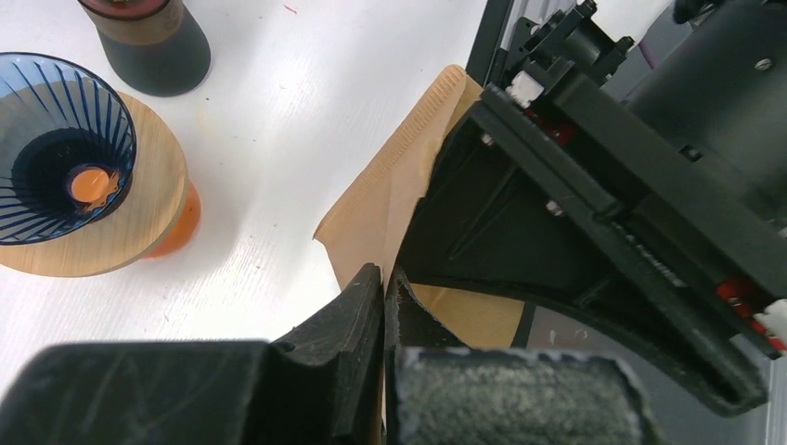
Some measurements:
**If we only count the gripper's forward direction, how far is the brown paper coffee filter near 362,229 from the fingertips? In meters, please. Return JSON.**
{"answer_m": 0.021}

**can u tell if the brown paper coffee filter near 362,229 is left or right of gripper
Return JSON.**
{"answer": "left"}

